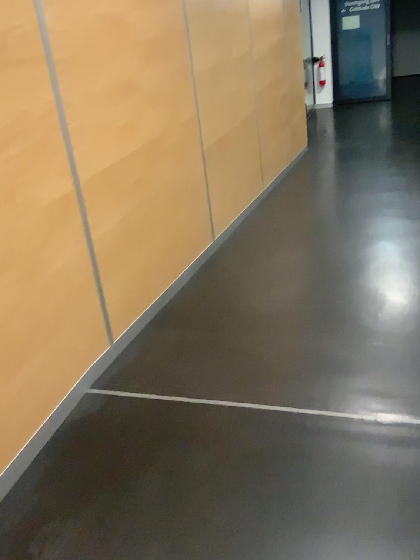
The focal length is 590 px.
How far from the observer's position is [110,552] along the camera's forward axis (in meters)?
1.75

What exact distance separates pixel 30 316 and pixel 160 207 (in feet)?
4.33

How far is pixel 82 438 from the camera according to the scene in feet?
7.33

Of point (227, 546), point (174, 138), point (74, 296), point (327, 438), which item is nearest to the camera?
point (227, 546)

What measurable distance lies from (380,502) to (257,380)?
0.77 metres

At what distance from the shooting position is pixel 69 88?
2327mm

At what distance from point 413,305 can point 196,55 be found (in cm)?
211

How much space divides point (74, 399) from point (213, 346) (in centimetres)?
69

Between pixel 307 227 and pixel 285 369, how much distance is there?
211 centimetres

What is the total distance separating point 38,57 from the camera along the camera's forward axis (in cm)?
212

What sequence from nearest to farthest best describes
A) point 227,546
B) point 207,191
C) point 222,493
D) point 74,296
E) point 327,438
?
point 227,546, point 222,493, point 327,438, point 74,296, point 207,191

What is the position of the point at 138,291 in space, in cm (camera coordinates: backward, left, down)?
(-302, 37, 6)

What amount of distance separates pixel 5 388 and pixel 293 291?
69.9 inches

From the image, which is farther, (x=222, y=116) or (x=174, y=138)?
(x=222, y=116)

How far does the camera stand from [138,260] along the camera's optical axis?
3014mm

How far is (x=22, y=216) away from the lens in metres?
2.07

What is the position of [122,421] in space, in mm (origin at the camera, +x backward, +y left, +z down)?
(-2301, 340, 545)

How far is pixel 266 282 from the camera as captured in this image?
3.46 metres

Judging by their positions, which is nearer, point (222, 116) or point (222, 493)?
point (222, 493)

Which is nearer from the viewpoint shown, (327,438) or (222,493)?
(222,493)

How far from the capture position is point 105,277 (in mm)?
2677

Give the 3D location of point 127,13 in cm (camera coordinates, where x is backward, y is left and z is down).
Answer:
(-280, 40, -130)

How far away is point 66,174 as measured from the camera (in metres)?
2.33
